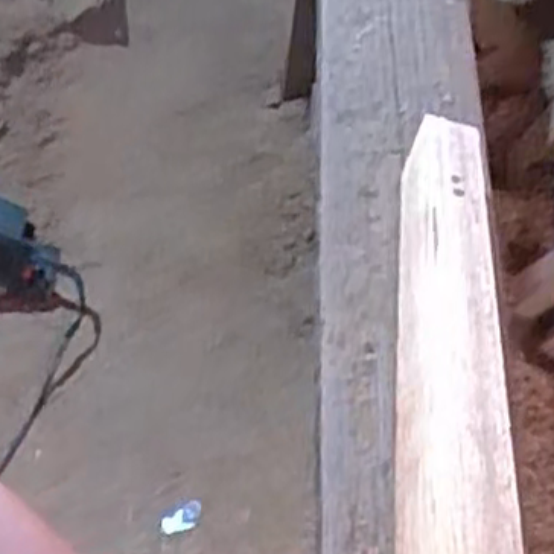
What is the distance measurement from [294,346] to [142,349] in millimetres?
238

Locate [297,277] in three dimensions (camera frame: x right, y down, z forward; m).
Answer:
(0.029, 0.001, 1.463)

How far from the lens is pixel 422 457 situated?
1.545ft

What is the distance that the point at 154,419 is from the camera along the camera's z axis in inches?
58.06

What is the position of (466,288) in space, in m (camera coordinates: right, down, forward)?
(0.106, 0.006, 0.582)

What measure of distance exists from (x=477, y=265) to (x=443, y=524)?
0.194 meters

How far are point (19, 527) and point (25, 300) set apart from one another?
117.7 cm

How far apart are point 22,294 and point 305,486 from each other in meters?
0.478

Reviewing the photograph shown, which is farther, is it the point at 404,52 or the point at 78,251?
the point at 78,251

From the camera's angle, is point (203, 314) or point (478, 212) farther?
point (203, 314)

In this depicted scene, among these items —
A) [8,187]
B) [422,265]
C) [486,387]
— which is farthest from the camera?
[8,187]

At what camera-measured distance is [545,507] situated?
1.070 metres

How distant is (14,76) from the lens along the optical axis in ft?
4.980

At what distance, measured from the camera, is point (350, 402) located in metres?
0.677

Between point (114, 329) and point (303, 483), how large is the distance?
373 mm

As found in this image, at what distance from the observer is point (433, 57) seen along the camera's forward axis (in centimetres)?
78.9

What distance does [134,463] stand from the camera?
1.452 metres

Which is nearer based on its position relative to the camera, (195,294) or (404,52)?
(404,52)

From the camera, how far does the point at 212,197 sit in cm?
157.8

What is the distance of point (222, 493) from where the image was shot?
140.3cm

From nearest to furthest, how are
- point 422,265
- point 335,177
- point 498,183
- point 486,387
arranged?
1. point 486,387
2. point 422,265
3. point 335,177
4. point 498,183

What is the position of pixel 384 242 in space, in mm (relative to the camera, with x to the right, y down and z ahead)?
(76, -24, 730)

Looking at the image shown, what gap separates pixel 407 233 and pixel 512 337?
567 mm
